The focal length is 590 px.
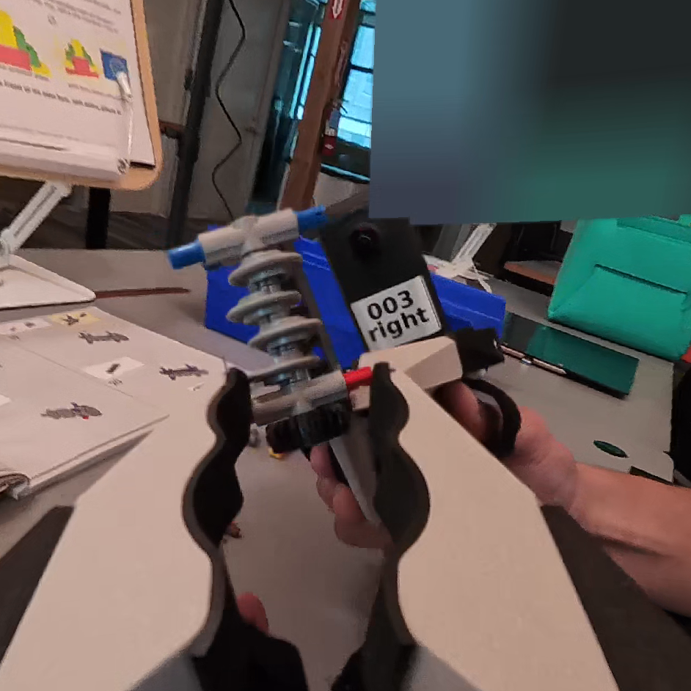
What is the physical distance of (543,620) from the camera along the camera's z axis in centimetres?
7.2

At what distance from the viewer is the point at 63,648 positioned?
0.210ft

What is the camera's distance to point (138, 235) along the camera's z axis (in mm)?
4240

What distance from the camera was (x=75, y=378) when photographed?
42.7 centimetres

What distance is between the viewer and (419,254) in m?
0.303

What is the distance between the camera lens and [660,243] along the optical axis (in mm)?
1291

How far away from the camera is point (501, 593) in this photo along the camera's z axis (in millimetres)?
77

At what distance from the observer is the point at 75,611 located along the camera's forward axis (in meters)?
0.069

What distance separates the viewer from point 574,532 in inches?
3.51

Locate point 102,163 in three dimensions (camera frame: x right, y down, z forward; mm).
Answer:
(-217, -154, 546)
